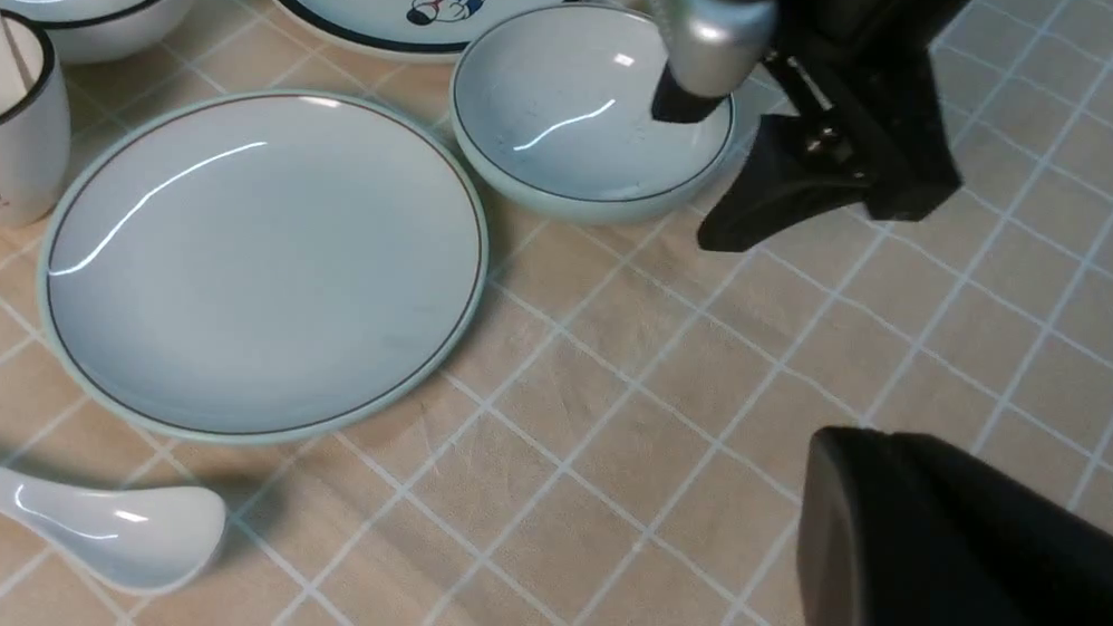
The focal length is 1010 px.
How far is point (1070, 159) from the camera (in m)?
0.50
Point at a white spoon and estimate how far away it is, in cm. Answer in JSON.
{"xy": [68, 521], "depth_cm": 35.9}
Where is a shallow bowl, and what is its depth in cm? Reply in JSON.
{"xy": [569, 113], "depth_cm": 49.4}
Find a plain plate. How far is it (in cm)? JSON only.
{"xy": [261, 262], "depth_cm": 42.9}
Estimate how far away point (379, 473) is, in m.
0.38
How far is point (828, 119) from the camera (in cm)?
31.2
